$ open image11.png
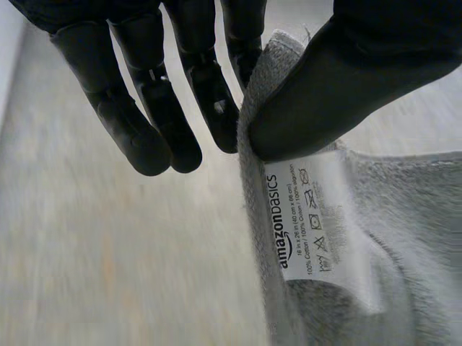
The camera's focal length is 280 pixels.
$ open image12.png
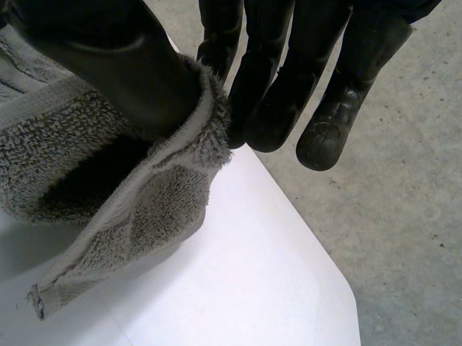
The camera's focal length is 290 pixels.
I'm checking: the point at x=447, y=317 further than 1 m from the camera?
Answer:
no
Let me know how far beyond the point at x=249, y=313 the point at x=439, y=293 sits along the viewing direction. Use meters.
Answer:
0.324 m
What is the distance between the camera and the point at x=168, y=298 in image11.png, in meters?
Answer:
0.472 m
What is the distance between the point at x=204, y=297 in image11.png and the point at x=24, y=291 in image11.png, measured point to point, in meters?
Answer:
0.307 m
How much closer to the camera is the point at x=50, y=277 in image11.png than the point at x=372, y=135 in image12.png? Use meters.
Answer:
0.123 m
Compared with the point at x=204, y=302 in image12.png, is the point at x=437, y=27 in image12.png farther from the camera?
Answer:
yes
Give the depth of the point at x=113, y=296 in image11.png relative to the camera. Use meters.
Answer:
0.475 m
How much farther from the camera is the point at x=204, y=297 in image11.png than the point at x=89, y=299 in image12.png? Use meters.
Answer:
0.286 m
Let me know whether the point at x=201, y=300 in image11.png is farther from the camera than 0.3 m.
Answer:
yes
